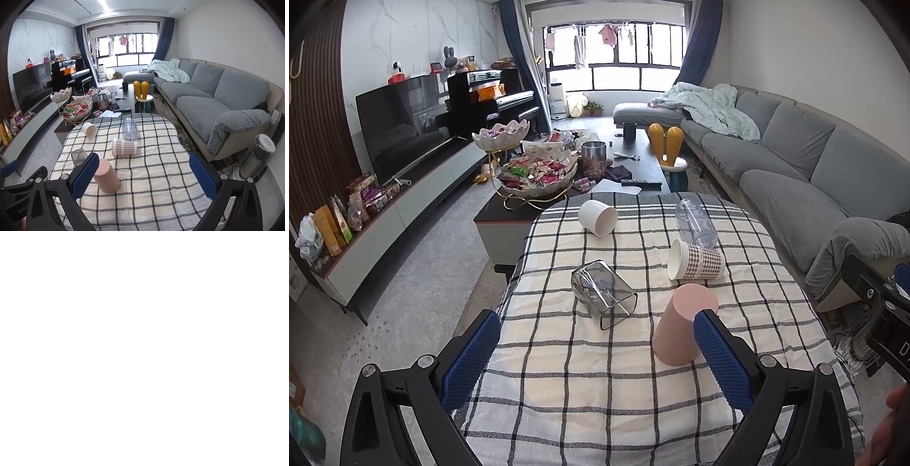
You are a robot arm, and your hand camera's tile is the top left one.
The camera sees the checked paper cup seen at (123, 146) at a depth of 39 centimetres.
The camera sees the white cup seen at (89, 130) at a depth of 48 centimetres.
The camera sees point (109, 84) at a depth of 349 centimetres.
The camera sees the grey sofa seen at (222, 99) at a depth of 110 centimetres.
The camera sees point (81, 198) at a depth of 25 centimetres.
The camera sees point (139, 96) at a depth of 153 centimetres.
